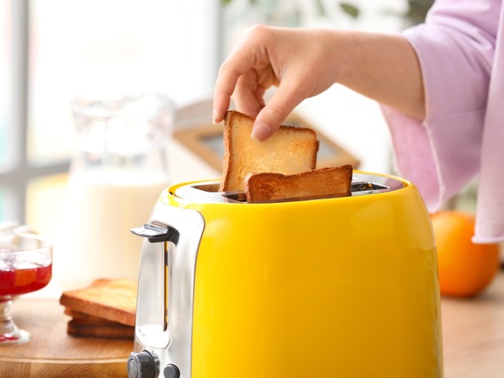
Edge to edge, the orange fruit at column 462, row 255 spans 0.07 meters.
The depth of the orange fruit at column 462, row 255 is 1.58 meters.
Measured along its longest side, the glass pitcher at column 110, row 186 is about 0.21 meters.
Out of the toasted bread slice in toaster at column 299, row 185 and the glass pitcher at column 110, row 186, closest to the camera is the toasted bread slice in toaster.
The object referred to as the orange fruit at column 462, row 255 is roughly 0.10 meters long.
